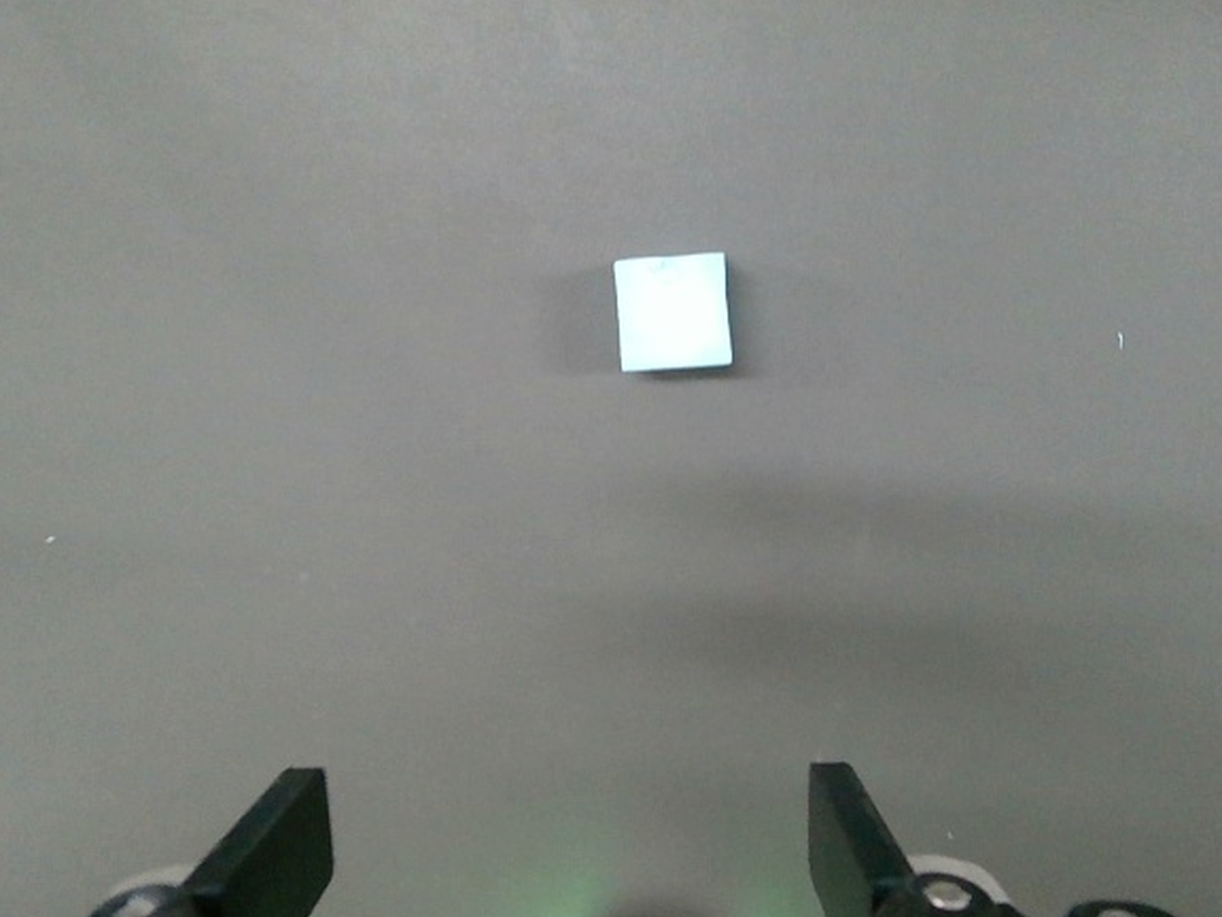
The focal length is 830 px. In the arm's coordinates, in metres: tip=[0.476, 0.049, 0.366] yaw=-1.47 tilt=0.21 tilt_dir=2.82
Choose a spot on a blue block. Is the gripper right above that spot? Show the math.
Blue block: pixel (671, 315)
Spot straight below the gripper: (657, 443)
Offset right in the image ≈ 0.010 m
Offset up in the image ≈ 0.081 m
Image right, in the arm's axes = (cos(yaw), sin(yaw)) = (cos(-1.47), sin(-1.47)) = (0.101, -0.995)
Image up, in the arm's axes = (-sin(yaw), cos(yaw)) = (0.995, 0.101)
Move = offset right * image right + offset up * image up = 0.010 * (0.101, -0.995) + 0.081 * (0.995, 0.101) = (0.082, -0.002) m
Goal = tip + move = (0.476, 0.049) + (0.082, -0.002) = (0.558, 0.047) m
Distance to move = sqrt(0.082^2 + (-0.002)^2) = 0.082 m
Lined up (within 0.02 m)? 0.082 >= 0.02, so no
